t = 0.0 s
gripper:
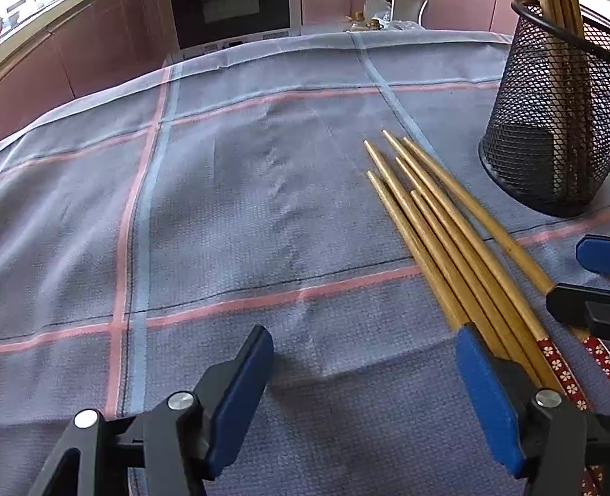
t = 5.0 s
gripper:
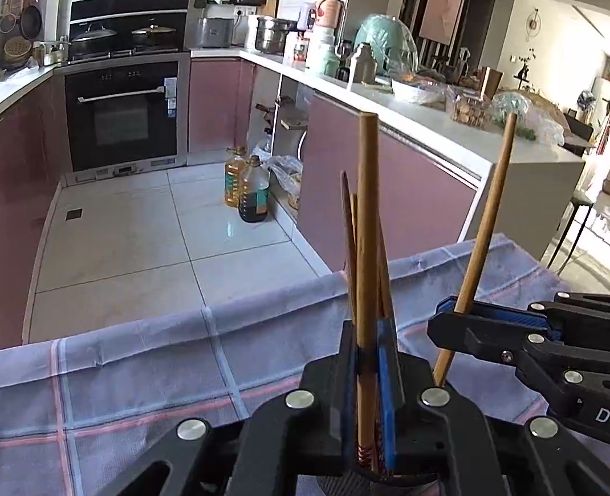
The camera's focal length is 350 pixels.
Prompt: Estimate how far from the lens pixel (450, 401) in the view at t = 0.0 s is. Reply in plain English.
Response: Approximately 10.9 centimetres.

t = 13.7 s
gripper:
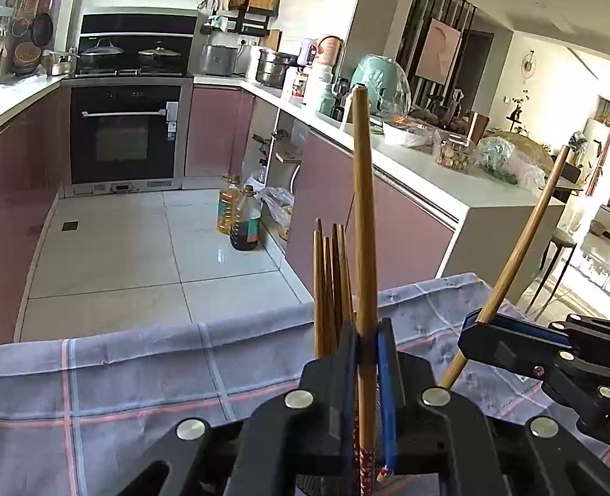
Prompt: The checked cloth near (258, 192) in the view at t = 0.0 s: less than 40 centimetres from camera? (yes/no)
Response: Yes

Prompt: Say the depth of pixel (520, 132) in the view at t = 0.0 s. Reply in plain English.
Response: It's 14.7 centimetres away.

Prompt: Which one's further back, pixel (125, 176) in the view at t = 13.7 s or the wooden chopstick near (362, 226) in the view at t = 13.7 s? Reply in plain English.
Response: Pixel (125, 176) in the view at t = 13.7 s.

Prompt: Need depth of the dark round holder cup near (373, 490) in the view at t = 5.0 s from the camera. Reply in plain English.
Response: 17.5 centimetres or so.

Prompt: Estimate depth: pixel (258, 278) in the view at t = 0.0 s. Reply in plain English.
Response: It's roughly 14.8 centimetres from the lens.

